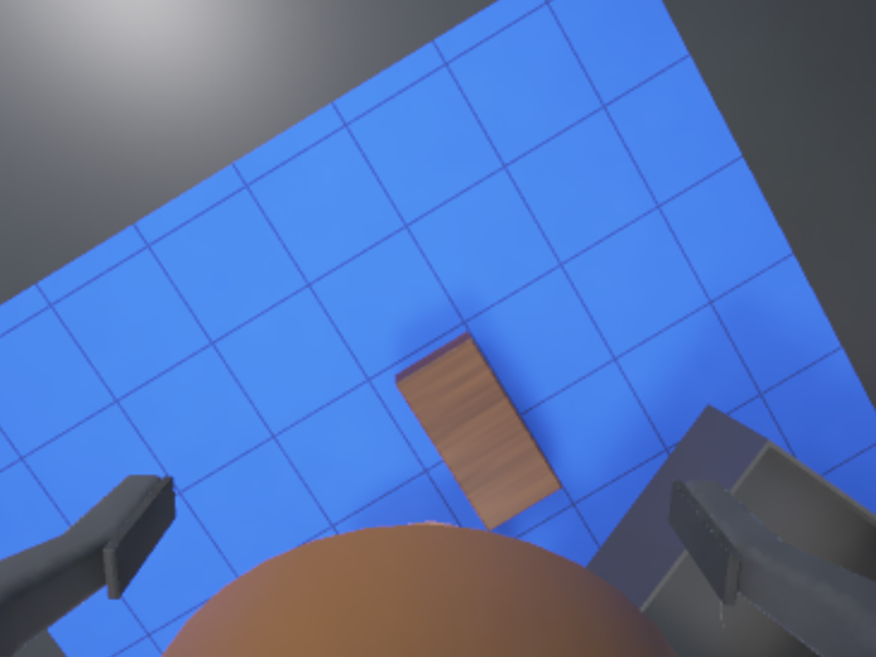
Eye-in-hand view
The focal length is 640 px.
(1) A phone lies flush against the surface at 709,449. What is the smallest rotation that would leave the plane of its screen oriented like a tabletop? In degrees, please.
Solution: 90
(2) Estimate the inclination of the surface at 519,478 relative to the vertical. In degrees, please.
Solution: 90
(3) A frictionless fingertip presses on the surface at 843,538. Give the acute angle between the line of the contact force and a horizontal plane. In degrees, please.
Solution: 90
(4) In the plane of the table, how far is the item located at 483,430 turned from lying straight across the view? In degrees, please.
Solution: 59
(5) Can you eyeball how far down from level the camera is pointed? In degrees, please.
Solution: 80
